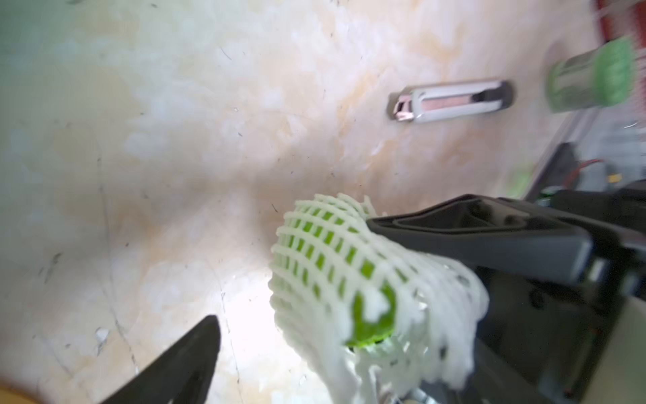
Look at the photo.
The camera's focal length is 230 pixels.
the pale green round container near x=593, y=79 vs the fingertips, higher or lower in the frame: higher
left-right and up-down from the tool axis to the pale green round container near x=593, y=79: right 30.5 centimeters / up 8.6 centimeters
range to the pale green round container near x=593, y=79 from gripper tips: 38.9 centimeters
